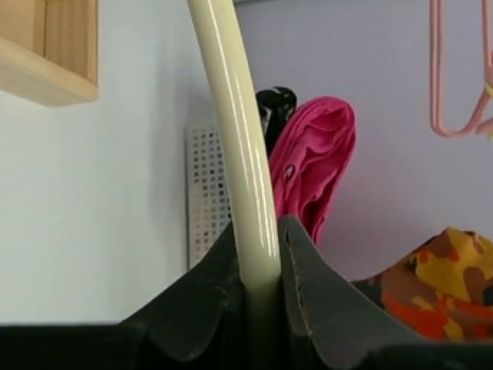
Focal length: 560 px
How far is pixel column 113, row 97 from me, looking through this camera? Looks like 63.6 cm.
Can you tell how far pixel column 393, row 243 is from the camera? I'd say 94.3 cm.
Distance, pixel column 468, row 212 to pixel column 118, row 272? That's roughly 58.5 cm.
